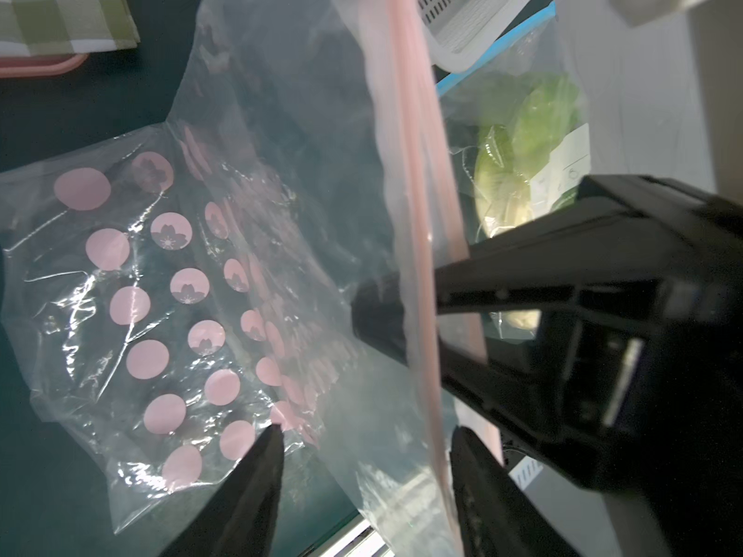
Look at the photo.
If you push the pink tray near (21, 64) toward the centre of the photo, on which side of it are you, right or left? Left.
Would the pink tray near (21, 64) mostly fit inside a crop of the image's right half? No.
